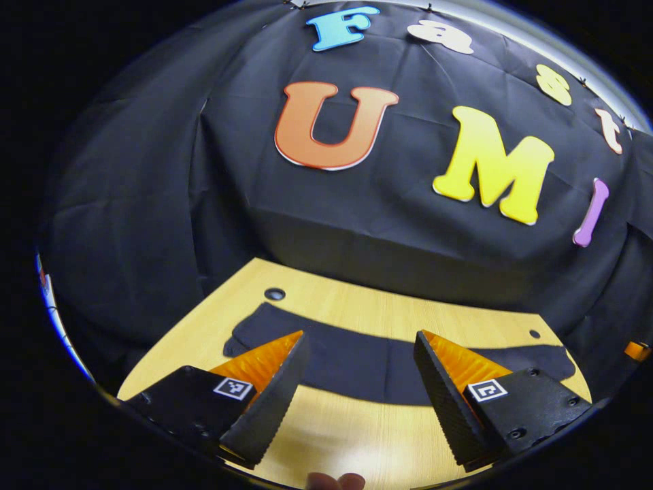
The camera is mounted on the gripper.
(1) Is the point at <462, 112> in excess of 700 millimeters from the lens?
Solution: no
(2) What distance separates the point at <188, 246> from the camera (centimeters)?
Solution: approximately 63.6 centimeters
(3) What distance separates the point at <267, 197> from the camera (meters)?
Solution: approximately 0.571 meters
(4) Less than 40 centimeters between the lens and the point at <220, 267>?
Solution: no
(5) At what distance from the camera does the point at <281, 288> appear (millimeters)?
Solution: approximately 540 millimeters
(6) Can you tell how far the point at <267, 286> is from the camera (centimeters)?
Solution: approximately 53.4 centimeters
